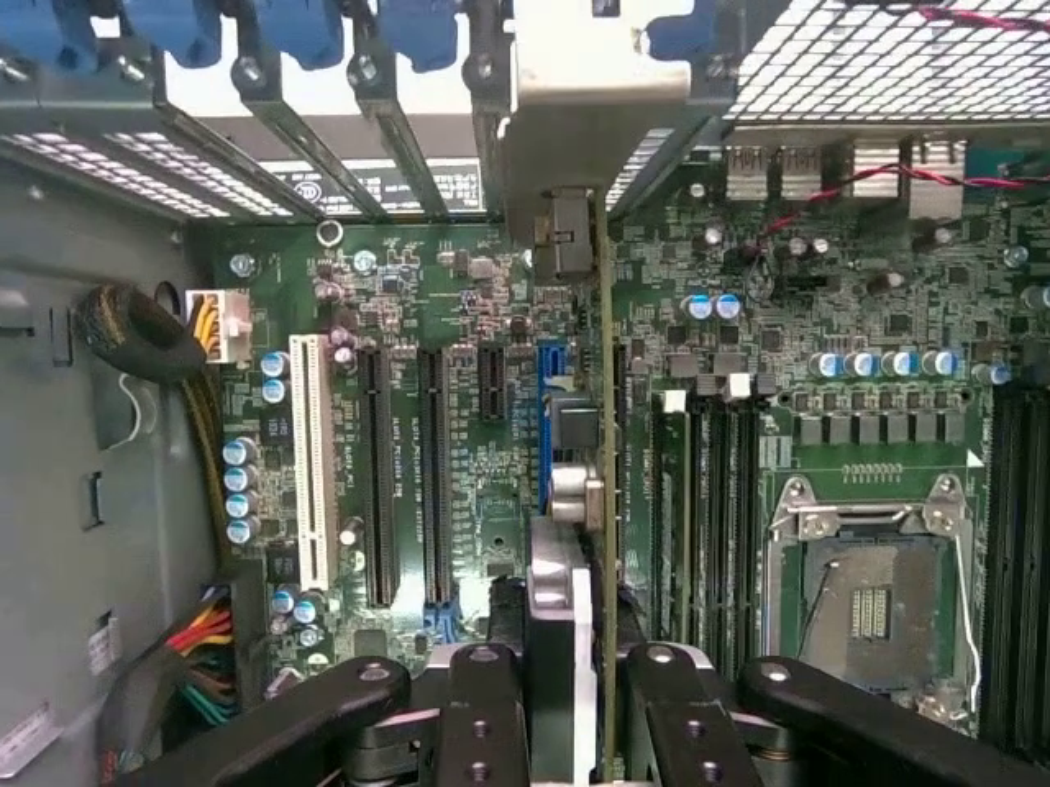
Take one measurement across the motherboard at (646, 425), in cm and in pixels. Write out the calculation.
True size: about 27.4 cm
Edge pixels: (224, 390), (991, 454)
Apparent size = sqrt((991 - 224)^2 + (454 - 390)^2) = 770 px
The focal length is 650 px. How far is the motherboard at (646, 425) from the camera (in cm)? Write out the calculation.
Depth = focal length * true size / apparent size = 650 * 27.4 / 770 = 23.1 cm
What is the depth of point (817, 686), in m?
0.095
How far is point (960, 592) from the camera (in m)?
0.234
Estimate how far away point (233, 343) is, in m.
0.206
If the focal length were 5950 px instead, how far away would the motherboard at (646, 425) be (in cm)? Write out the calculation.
Depth = focal length * true size / apparent size = 5950 * 27.4 / 770 = 211.7 cm
